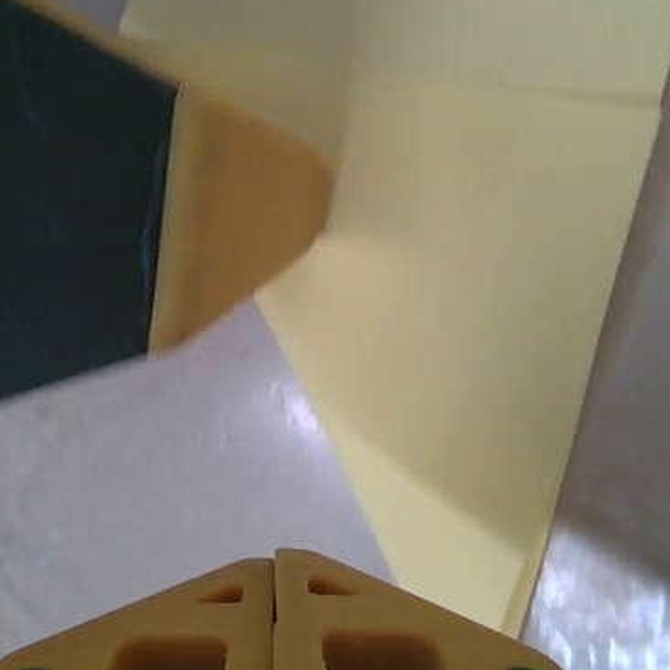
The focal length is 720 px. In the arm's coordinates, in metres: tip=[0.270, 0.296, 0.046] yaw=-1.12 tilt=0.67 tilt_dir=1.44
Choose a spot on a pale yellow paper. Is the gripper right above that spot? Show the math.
Pale yellow paper: pixel (467, 46)
Going straight down, the gripper lands at: (397, 504)
Offset right in the picture: about 0.011 m
Offset up in the picture: about 0.073 m
Picture right, in the arm's axes = (cos(yaw), sin(yaw)) = (cos(-1.12), sin(-1.12)) = (0.436, -0.900)
Picture up, in the arm's axes = (-sin(yaw), cos(yaw)) = (0.900, 0.436)
Move = offset right * picture right + offset up * picture up = 0.011 * (0.436, -0.900) + 0.073 * (0.900, 0.436) = (0.070, 0.022) m
New position = tip + move = (0.270, 0.296) + (0.070, 0.022) = (0.340, 0.318) m
Length of the move = sqrt(0.070^2 + 0.022^2) = 0.073 m
Lined up (within 0.02 m)? 0.073 >= 0.02, so no
